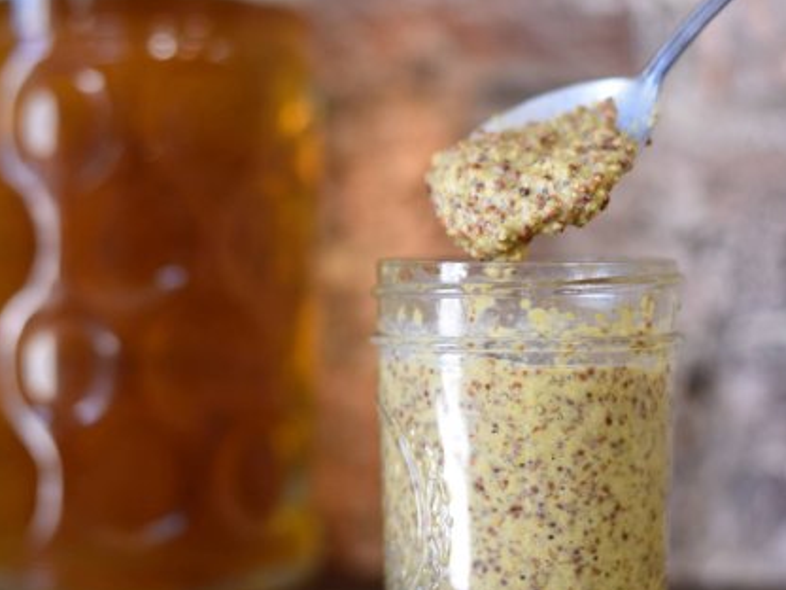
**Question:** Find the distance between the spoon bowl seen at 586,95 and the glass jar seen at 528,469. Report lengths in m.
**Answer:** I get 0.105 meters.

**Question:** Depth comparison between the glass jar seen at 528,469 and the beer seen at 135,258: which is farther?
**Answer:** I think the beer.

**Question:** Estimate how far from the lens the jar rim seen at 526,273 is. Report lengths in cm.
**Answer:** Around 53.2 centimeters.

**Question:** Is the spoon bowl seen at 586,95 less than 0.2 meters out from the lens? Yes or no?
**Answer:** no

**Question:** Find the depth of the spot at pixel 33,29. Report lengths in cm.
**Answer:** I'd say 65.8 centimeters.

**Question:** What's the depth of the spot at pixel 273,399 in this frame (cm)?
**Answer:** Roughly 68.0 centimeters.

